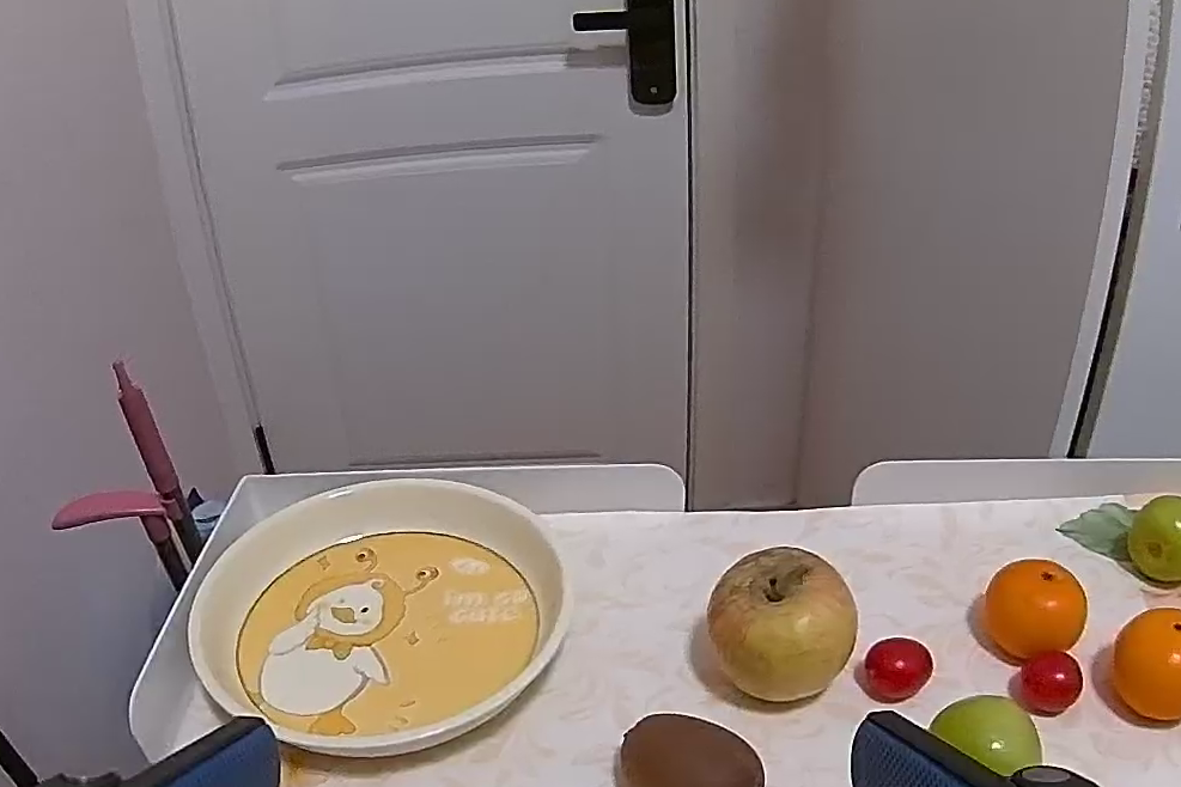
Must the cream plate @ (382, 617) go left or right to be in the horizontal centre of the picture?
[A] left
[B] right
[B] right

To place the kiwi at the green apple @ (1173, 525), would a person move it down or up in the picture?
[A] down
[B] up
[B] up

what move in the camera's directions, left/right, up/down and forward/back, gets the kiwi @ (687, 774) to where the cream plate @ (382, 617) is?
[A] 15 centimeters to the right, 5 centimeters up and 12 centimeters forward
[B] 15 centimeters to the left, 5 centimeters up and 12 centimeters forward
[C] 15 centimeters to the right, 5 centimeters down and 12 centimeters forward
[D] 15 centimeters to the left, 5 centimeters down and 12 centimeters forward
[B] 15 centimeters to the left, 5 centimeters up and 12 centimeters forward

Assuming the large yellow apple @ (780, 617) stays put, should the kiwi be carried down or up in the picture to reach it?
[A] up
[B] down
[A] up

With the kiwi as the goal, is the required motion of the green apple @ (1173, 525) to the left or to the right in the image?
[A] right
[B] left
[B] left

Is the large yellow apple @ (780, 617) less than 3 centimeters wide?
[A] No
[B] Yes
[A] No

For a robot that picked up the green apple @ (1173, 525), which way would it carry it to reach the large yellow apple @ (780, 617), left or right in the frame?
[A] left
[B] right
[A] left

